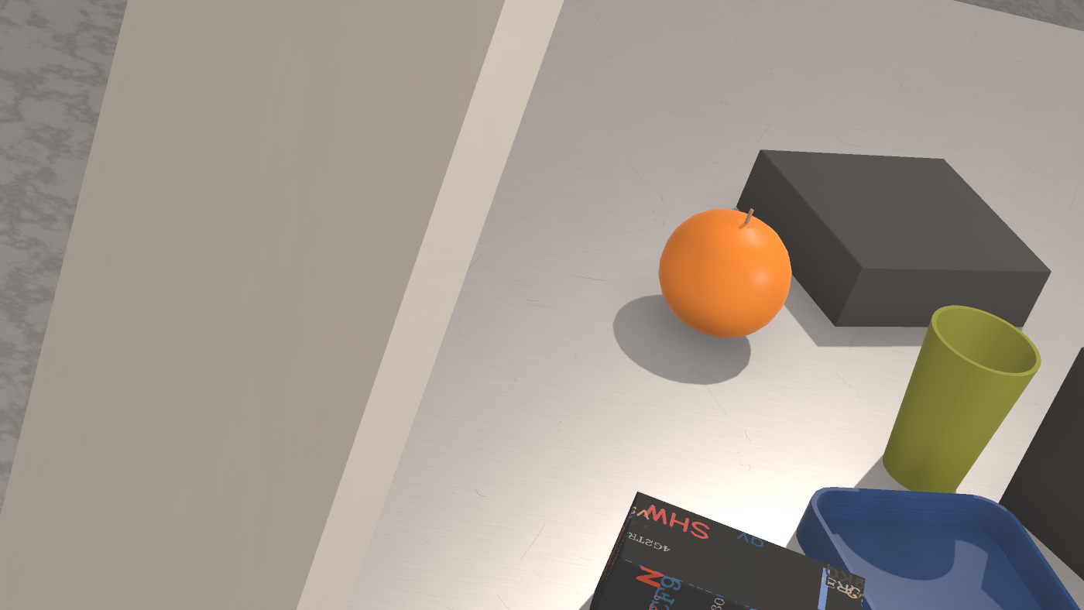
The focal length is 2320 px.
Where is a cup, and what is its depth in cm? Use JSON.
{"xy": [957, 397], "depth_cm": 135.7}
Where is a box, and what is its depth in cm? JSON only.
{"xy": [891, 238], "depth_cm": 156.1}
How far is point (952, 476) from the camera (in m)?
1.39
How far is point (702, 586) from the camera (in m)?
1.14
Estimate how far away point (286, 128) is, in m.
1.16
